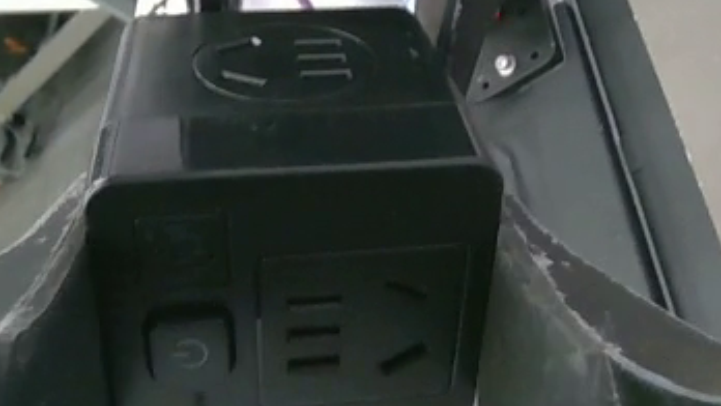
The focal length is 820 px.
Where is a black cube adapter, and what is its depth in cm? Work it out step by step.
Location: (297, 197)
Edge pixels: (90, 246), (496, 231)
Apparent size = √((496 - 90)² + (246 - 231)²) = 406 px
Actual size ≈ 5.7 cm
Depth = focal length × actual size / apparent size = 820 × 5.7 / 406 = 11.5 cm
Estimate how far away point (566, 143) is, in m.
0.49
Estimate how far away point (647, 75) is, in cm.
47.0
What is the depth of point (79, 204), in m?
0.12
